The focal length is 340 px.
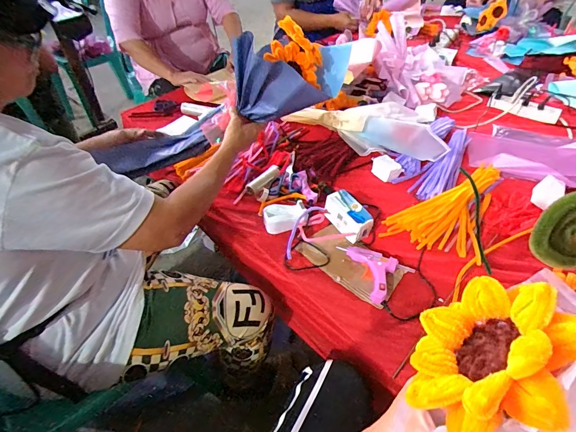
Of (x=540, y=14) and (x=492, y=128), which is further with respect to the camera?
(x=540, y=14)

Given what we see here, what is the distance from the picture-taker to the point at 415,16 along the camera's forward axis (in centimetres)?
147.2

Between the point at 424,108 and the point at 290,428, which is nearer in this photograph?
the point at 290,428

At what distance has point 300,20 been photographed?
1.63 metres

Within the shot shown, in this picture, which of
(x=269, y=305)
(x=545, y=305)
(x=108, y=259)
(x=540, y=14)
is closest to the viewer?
(x=545, y=305)

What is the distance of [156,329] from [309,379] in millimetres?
286

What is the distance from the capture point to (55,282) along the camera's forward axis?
0.52 metres

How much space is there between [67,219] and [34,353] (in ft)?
0.79

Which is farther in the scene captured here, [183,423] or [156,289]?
[183,423]

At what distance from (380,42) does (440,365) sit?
4.168 feet

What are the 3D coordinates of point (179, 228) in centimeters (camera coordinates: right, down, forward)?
(-18.8, 2.2, 58.9)

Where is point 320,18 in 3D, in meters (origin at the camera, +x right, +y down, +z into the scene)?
(0.151, -0.926, 1.590)

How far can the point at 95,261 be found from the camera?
56.4 cm

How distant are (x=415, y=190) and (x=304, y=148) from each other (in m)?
0.32

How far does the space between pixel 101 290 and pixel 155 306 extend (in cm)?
9.5

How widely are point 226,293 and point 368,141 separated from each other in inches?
20.59

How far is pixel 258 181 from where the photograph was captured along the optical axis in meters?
0.86

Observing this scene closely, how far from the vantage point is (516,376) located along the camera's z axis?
173 millimetres

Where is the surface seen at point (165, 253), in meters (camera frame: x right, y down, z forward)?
(-0.487, 0.149, 1.353)

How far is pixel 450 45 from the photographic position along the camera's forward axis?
4.931ft

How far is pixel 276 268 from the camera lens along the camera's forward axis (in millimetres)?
710

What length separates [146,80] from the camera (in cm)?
145.2

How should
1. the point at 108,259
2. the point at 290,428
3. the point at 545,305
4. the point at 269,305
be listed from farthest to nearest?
the point at 269,305 > the point at 108,259 > the point at 290,428 > the point at 545,305
